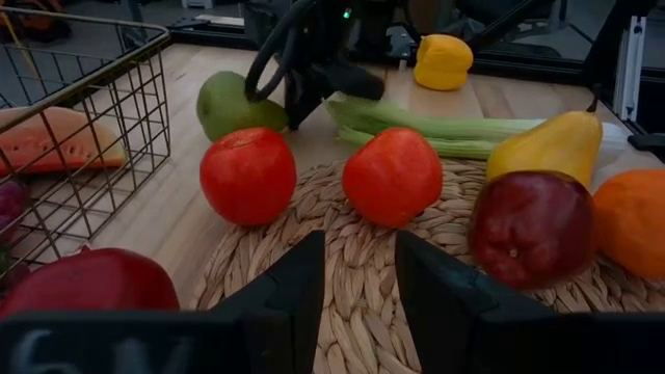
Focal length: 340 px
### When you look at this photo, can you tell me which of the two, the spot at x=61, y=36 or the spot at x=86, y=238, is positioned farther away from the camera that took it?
the spot at x=61, y=36

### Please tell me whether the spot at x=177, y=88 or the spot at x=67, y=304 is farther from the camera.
the spot at x=177, y=88

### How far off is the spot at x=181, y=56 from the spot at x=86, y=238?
roughly 40.3 centimetres

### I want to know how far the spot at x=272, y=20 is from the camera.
roughly 30.0 centimetres

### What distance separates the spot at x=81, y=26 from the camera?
roughly 315.9 centimetres

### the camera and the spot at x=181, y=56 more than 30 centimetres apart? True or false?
true

